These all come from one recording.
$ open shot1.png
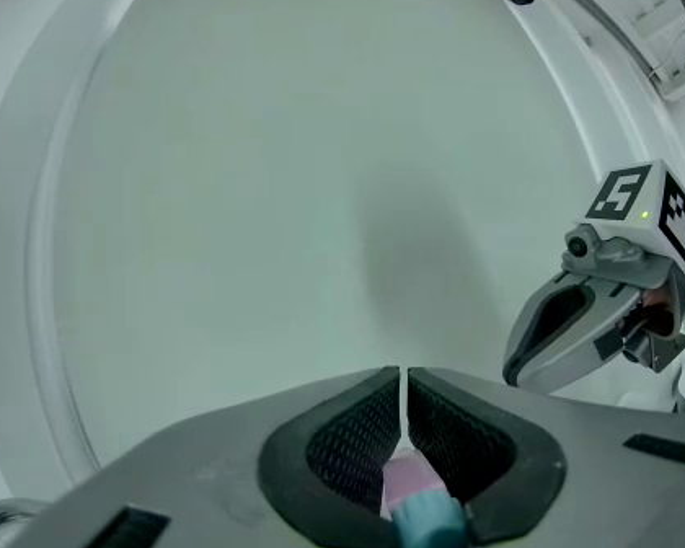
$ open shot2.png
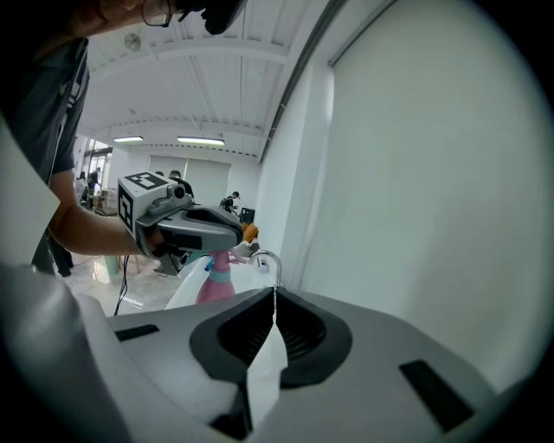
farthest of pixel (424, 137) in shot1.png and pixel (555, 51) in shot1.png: pixel (555, 51) in shot1.png
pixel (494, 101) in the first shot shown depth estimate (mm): 484
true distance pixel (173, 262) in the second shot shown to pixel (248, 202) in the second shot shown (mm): 3986
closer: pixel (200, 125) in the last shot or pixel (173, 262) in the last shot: pixel (173, 262) in the last shot
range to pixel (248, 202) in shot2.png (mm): 3994
